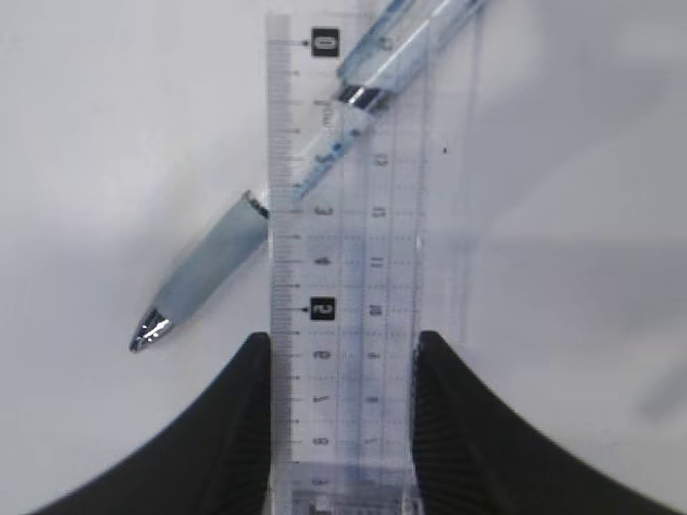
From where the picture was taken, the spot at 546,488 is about 6.4 cm away.
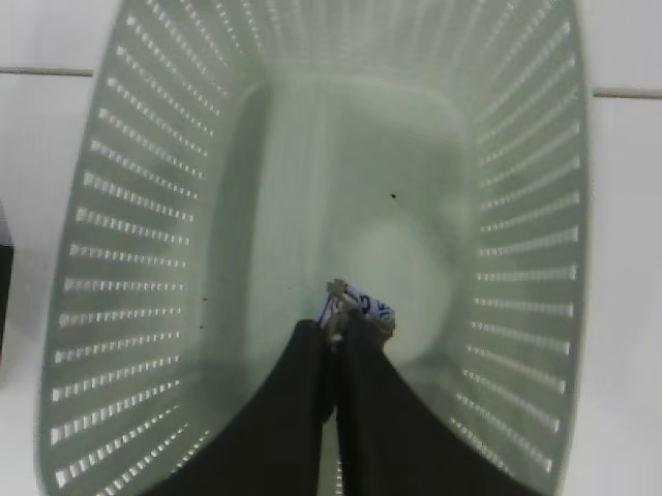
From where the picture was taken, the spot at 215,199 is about 24.8 cm away.
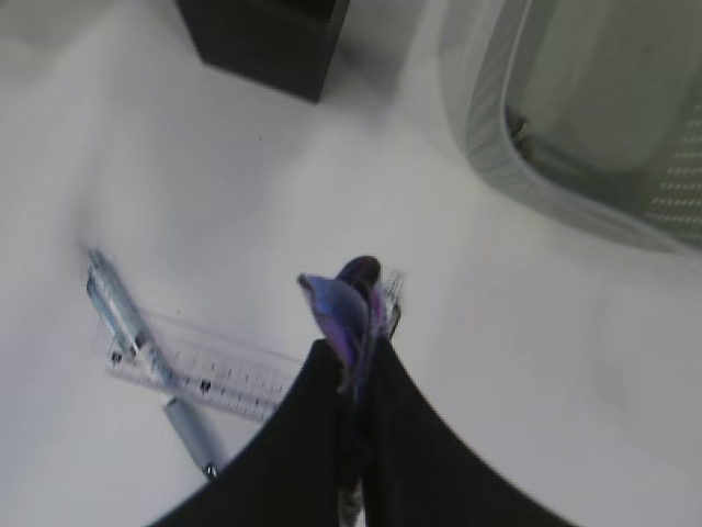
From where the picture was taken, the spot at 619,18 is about 33.7 cm away.
